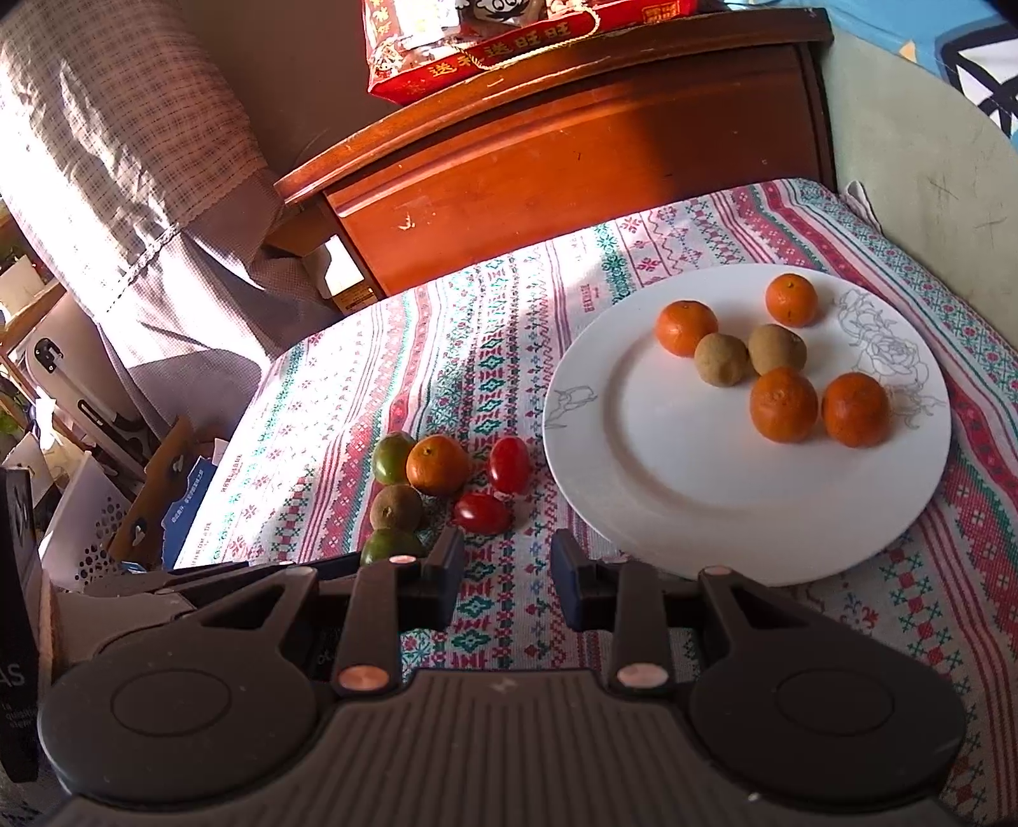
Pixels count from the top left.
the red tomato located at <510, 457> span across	0.8 inches
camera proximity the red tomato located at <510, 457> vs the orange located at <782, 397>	the orange
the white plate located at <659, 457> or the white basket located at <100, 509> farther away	the white basket
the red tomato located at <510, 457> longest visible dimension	1.1 inches
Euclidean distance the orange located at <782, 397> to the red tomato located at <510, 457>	5.1 inches
